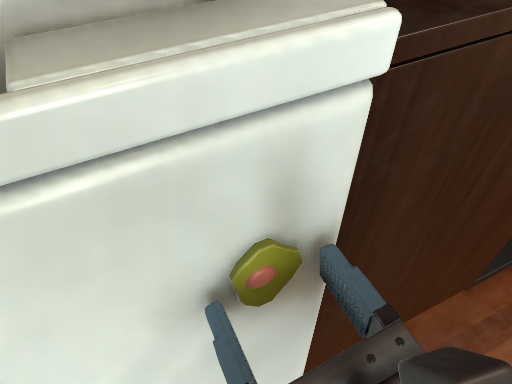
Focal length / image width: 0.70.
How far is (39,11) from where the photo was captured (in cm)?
14.2

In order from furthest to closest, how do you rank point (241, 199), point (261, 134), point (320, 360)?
point (320, 360)
point (241, 199)
point (261, 134)

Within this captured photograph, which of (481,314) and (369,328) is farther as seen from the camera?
(481,314)

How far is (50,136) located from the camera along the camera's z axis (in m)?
0.12

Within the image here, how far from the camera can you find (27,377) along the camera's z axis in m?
0.21

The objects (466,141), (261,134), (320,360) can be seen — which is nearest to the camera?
(261,134)

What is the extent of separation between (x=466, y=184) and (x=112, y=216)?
1.447 feet

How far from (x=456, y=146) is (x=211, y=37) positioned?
0.33m

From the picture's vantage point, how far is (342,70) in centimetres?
15.8

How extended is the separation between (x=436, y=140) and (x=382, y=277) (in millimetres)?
271

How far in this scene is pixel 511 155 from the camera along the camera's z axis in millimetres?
456

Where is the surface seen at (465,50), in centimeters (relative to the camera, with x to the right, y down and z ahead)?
(16.0, -10.8, 27.8)

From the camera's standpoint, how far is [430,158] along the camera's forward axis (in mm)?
368

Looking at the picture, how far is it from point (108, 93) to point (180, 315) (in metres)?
0.16

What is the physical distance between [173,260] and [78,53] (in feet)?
0.36

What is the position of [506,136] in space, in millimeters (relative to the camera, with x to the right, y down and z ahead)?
(284, -63, 413)

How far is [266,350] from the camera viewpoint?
36.1cm

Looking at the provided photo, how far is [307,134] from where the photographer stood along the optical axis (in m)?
0.17

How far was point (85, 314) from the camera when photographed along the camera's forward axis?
0.19m

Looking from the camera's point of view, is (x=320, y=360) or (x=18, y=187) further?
(x=320, y=360)

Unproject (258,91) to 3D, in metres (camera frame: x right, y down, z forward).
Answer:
(0.001, -0.040, 0.146)

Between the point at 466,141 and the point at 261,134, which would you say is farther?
the point at 466,141

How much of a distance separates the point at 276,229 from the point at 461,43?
19.7cm
